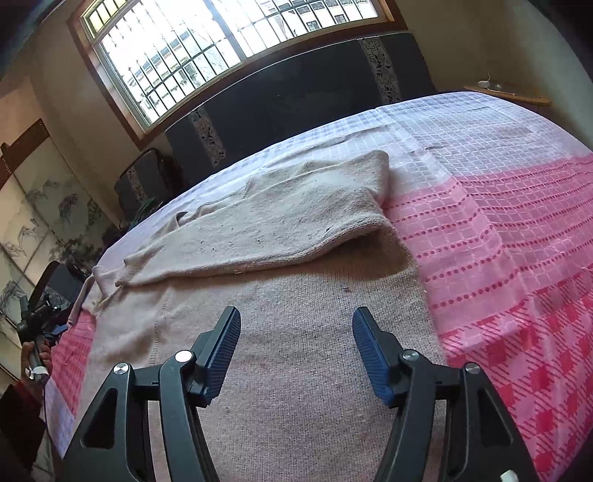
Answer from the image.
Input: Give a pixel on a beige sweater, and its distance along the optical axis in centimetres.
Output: [297, 297], 16 cm
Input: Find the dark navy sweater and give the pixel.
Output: I can't see the dark navy sweater here.
